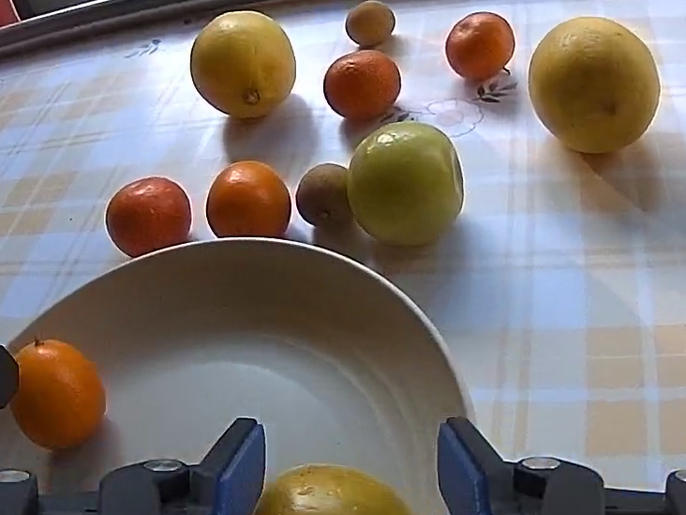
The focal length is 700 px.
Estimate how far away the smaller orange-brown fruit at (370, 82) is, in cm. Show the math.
Real size ≈ 3.7 cm
Opposite edges: (326, 100), (398, 71)
Apparent size = √((398 - 326)² + (100 - 71)²) = 78 px
Distance = focal length · real size / apparent size = 700 · 3.7 / 78 = 33.2 cm
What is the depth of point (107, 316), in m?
0.263
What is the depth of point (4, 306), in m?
0.313
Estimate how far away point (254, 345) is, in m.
0.253
